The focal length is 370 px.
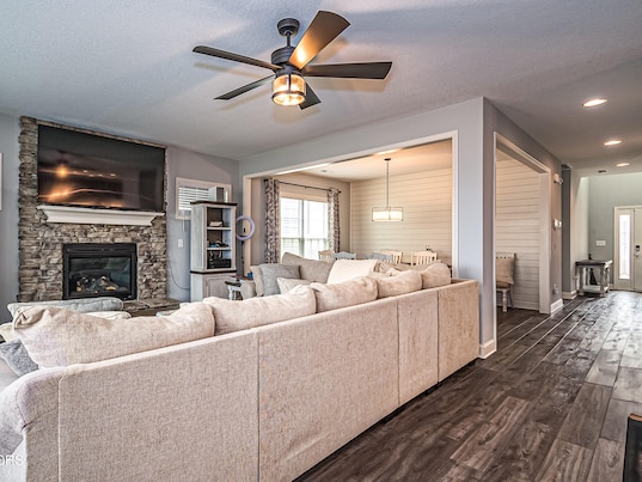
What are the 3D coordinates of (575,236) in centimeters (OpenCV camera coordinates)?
(552, -11, 825)

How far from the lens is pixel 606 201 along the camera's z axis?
382 inches

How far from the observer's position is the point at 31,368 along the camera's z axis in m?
1.29

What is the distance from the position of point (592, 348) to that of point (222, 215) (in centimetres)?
564

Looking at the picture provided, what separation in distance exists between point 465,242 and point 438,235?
13.6 feet

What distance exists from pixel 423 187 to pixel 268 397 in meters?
7.29

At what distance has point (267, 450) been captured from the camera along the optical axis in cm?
168

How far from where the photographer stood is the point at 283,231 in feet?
27.1

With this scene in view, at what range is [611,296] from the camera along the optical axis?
8.34 meters

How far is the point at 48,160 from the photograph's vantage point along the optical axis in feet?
15.5

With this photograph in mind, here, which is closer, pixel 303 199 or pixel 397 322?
pixel 397 322

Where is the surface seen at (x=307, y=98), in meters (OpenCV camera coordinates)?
(-0.11, -1.18, 3.03)

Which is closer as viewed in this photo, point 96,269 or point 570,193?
point 96,269

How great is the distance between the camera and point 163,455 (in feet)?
4.31

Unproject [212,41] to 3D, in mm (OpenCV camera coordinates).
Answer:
(-852, -1555, 2821)

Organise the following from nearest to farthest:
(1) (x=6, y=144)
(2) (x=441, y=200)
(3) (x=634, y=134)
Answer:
(1) (x=6, y=144) < (3) (x=634, y=134) < (2) (x=441, y=200)

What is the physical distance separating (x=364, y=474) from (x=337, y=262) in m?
2.87

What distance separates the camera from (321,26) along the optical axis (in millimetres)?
2098

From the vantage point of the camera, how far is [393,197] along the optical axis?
28.9 ft

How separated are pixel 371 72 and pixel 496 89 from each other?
1851mm

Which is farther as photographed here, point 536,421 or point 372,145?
point 372,145

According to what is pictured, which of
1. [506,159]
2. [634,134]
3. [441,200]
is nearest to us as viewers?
[634,134]

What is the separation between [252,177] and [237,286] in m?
2.39
